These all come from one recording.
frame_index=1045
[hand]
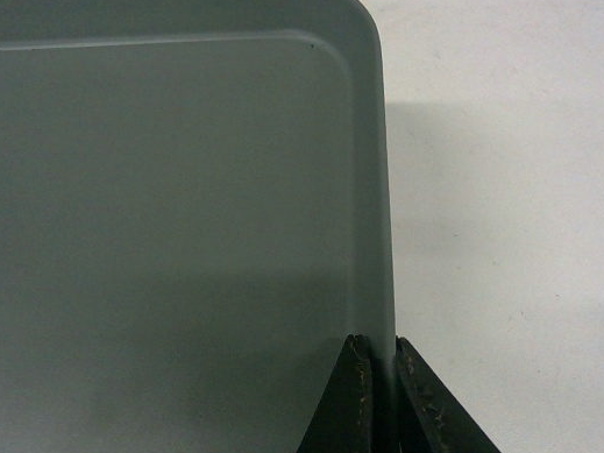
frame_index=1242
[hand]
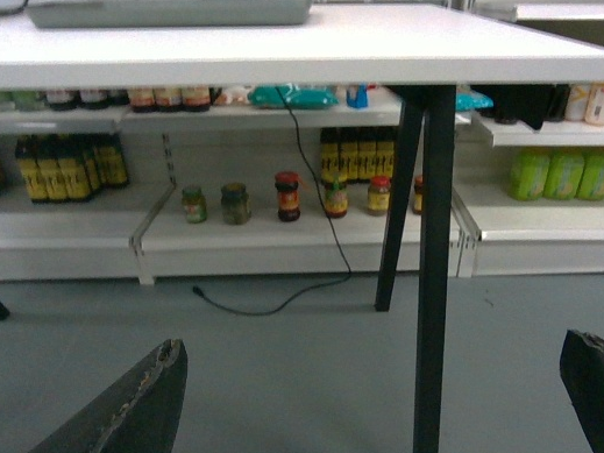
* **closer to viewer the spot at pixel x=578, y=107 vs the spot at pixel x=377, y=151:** the spot at pixel x=578, y=107
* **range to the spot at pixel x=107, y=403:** 7.8 cm
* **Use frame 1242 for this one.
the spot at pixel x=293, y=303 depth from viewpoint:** 129.5 cm
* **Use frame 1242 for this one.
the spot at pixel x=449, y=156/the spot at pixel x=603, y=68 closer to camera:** the spot at pixel x=603, y=68
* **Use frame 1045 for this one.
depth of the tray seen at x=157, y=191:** 13.4 cm
